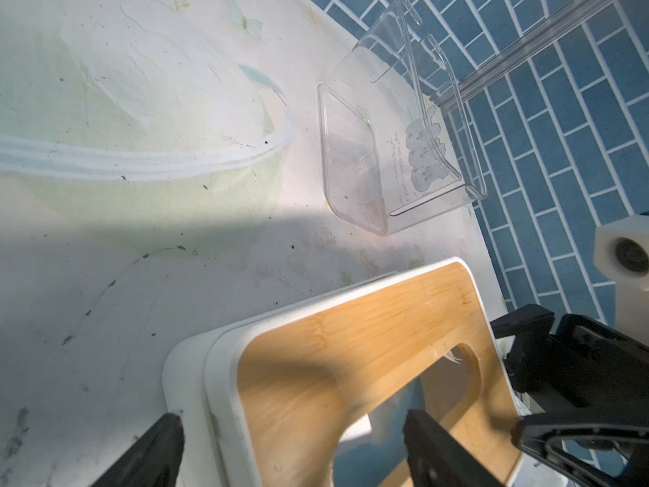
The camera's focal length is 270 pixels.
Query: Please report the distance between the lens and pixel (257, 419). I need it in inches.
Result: 3.2 inches or so.
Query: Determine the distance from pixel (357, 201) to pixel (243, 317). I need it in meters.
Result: 0.194 meters or so.
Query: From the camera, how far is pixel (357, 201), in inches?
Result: It's about 12.7 inches away.
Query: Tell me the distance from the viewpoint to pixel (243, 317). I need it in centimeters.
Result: Roughly 17.6 centimeters from the viewpoint.
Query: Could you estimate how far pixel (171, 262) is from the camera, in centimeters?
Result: Somewhere near 15.3 centimeters.
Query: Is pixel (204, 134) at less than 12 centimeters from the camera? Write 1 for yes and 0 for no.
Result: 0
